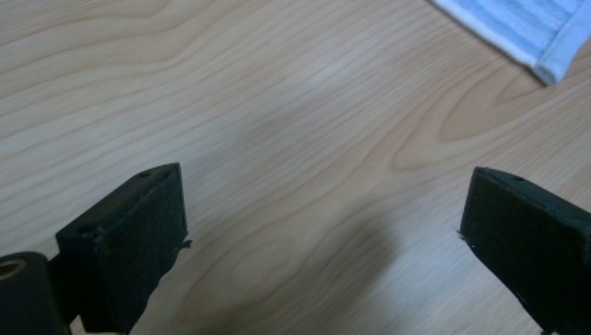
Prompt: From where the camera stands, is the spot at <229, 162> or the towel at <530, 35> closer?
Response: the spot at <229, 162>

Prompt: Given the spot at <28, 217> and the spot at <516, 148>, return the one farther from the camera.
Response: the spot at <516, 148>

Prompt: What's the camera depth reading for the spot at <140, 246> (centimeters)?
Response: ~6.8 cm

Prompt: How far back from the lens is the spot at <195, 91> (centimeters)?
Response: ~13.1 cm

